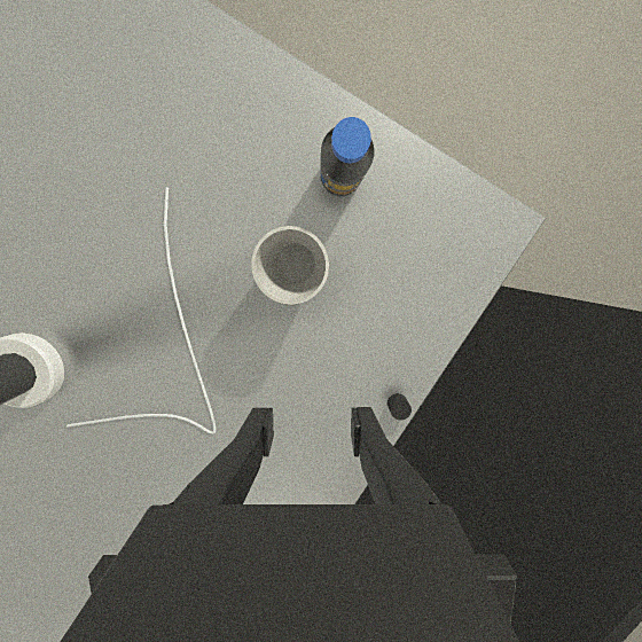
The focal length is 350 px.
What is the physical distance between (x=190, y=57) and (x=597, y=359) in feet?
2.383

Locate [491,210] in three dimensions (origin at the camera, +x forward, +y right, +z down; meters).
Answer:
(0.404, 0.196, -0.127)

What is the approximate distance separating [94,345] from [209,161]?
26.3cm

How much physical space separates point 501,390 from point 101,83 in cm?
84.6

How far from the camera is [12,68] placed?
37.3 cm

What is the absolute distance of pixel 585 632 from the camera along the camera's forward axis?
416mm

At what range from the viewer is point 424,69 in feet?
3.872

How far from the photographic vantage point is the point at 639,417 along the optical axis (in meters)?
0.483

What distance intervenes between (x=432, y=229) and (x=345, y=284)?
0.390 feet

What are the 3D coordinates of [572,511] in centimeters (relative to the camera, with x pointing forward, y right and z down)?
(49.9, 35.8, 27.2)

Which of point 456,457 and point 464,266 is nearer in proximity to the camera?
point 464,266

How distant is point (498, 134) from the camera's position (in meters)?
1.220

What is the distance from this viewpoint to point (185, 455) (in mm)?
461

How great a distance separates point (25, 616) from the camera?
1.670 feet

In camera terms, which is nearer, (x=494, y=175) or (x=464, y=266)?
(x=464, y=266)

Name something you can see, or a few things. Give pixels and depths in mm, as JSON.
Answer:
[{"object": "bottle", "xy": [346, 156], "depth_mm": 272}, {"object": "cap", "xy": [399, 406], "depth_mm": 425}, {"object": "cup", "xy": [290, 265], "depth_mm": 411}]

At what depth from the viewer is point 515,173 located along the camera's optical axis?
1245mm

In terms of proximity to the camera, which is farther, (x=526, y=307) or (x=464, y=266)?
(x=526, y=307)
